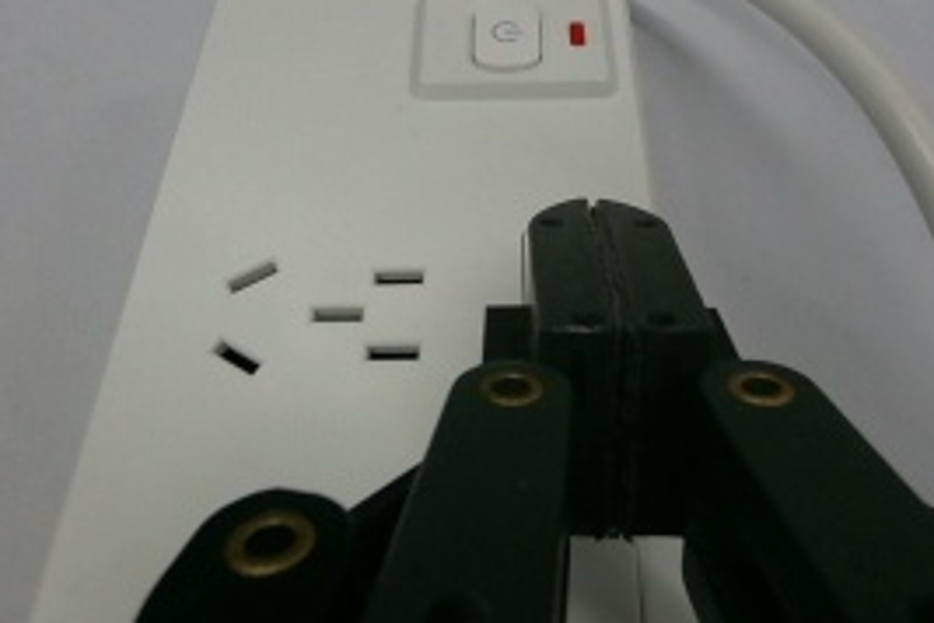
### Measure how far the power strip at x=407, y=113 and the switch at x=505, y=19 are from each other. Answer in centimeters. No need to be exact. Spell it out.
three centimetres

